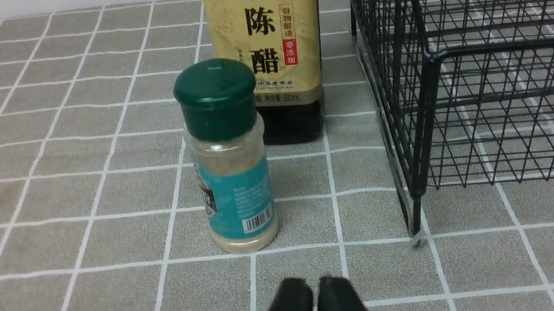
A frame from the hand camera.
[request] Can you tell how far point (209,173) is from the camera? Round it.
[reply] 26 centimetres.
[request] If I'm looking through this camera, how far away is point (140,157)? Round it.
[reply] 38 centimetres.
[request] So how far away from us is point (37,206) in this picture? Round it.
[reply] 35 centimetres.
[request] What's the camera's distance to point (0,136)? Round it.
[reply] 41 centimetres.
